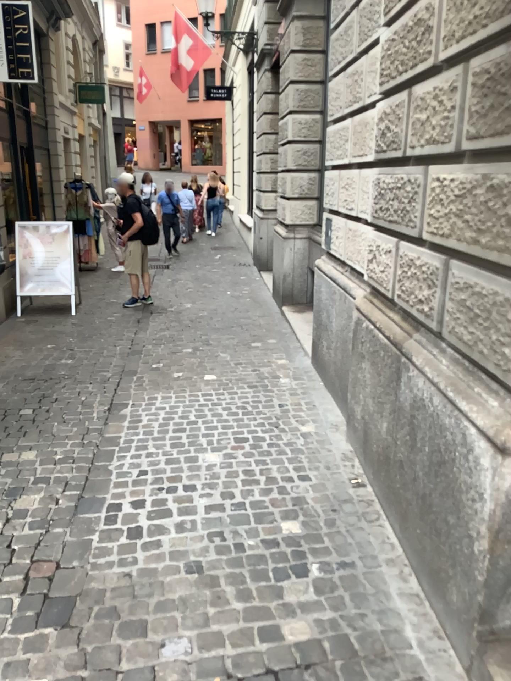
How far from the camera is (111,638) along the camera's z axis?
1.90m

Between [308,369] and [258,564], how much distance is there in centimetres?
251

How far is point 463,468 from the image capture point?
1719 mm

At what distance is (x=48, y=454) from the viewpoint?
127 inches

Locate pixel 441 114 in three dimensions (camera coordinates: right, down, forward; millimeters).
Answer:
(658, -768, 1961)

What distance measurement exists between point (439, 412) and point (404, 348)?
488mm

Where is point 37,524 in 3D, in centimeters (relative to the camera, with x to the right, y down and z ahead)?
(-99, 87, 255)

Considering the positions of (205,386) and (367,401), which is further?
(205,386)

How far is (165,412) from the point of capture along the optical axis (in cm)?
382

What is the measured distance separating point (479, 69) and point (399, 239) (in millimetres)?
913

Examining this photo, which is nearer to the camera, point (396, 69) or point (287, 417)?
point (396, 69)

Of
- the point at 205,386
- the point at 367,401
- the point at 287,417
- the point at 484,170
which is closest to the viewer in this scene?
the point at 484,170

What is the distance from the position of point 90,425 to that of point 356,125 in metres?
2.52

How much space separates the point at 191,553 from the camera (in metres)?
2.34

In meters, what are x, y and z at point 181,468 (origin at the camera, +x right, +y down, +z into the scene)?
(-0.40, 0.74, 3.05)

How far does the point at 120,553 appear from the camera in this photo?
2.35 metres

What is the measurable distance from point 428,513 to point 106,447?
77.8 inches

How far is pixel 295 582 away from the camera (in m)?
2.16

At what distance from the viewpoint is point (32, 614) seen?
200 cm

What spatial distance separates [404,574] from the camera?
217cm

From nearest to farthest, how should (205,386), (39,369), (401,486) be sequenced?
(401,486) < (205,386) < (39,369)

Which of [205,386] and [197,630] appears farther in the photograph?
[205,386]

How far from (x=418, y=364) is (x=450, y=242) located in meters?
0.52
